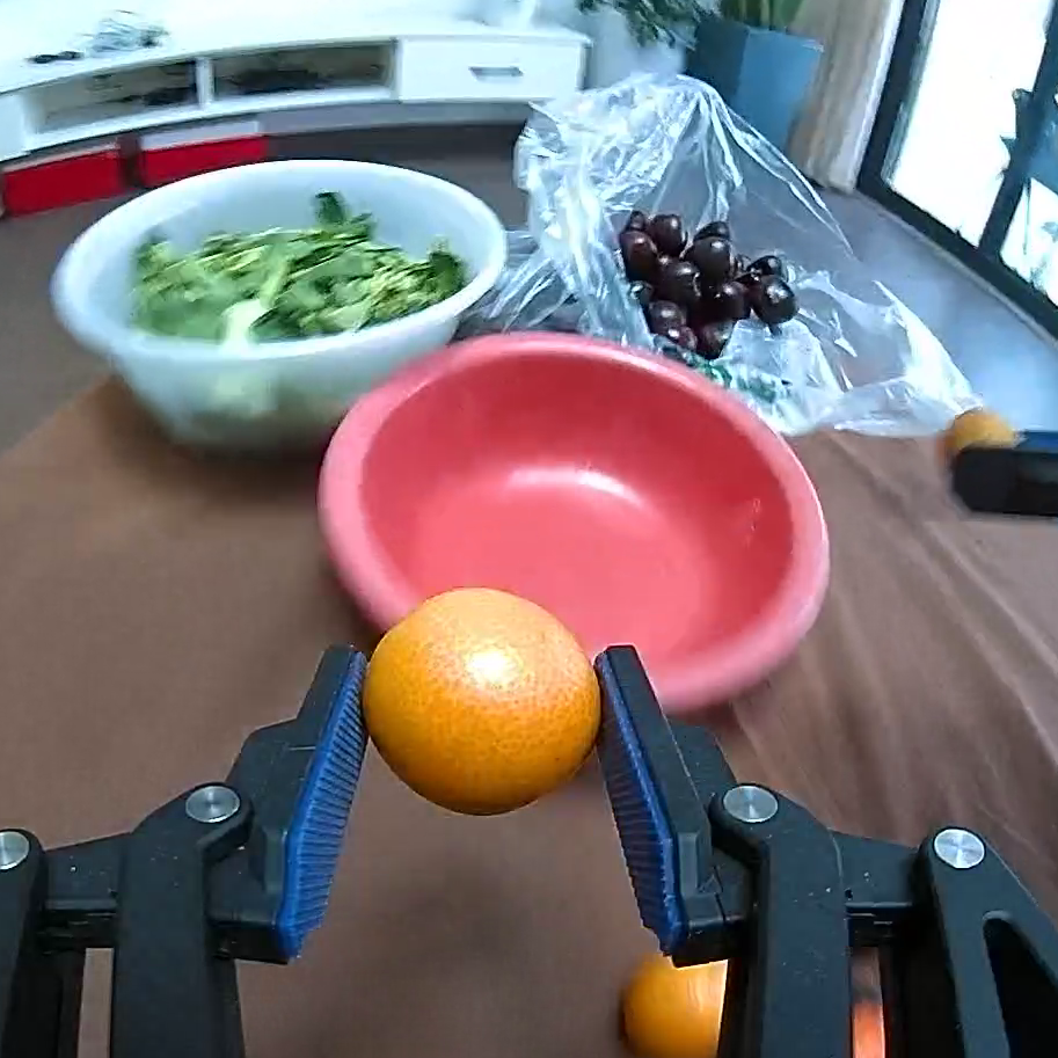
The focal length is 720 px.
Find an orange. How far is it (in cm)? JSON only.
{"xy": [481, 714], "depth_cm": 10.0}
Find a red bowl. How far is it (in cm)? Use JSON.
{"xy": [573, 503], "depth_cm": 33.4}
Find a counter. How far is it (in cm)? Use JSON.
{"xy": [130, 622], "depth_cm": 26.8}
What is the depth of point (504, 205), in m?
1.676
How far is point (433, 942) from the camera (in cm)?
19.3
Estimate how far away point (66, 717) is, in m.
0.232
